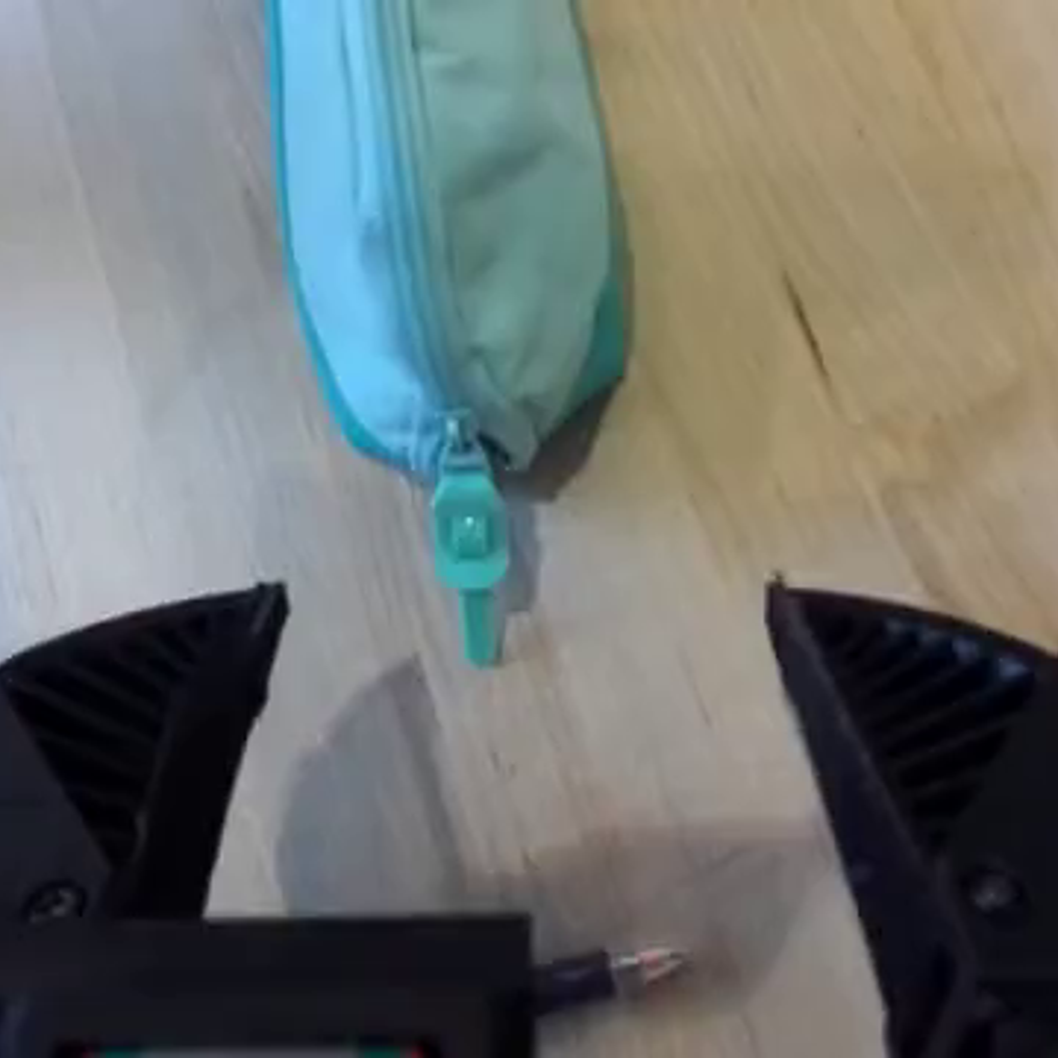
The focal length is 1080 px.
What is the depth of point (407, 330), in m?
0.223
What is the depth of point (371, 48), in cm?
21.7
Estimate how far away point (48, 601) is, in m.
0.303
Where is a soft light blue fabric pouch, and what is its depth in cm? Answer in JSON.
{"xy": [442, 160], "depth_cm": 21.8}
